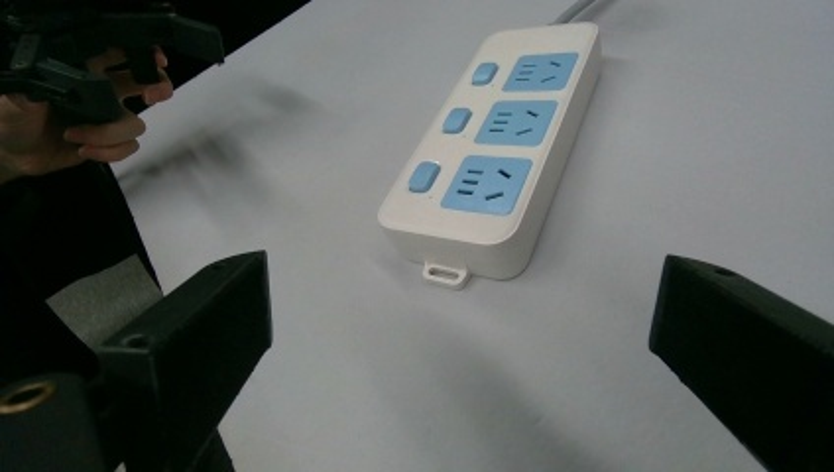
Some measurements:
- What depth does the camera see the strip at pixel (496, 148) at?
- 8.1 inches
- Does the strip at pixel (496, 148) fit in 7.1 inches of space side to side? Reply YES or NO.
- YES
